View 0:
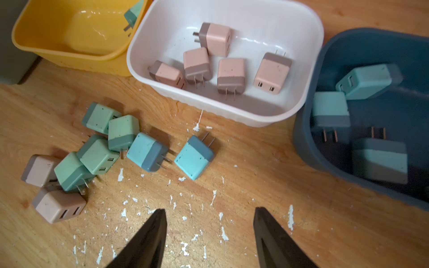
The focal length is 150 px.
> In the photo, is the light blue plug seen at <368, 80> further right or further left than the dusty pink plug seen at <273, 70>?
Right
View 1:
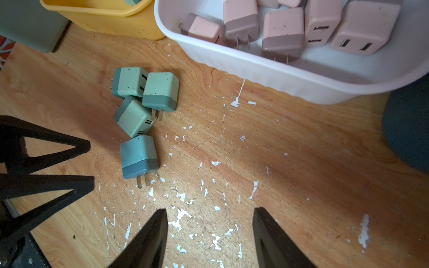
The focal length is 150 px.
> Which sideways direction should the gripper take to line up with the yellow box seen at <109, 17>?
Left
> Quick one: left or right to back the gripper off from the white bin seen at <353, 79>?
Left
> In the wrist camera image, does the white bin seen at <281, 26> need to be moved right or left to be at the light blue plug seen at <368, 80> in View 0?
Right
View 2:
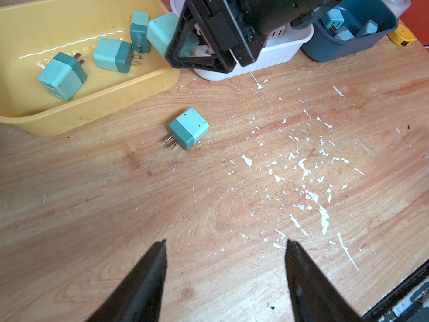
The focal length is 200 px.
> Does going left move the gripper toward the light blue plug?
Yes
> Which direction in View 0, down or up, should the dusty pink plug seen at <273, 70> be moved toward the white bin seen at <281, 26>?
Up
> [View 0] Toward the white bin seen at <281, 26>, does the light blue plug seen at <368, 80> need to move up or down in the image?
Up
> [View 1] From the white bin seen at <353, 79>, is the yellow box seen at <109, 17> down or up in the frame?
Up
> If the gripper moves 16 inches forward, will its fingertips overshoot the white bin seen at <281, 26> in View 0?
Yes
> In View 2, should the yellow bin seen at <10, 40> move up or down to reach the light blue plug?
Down
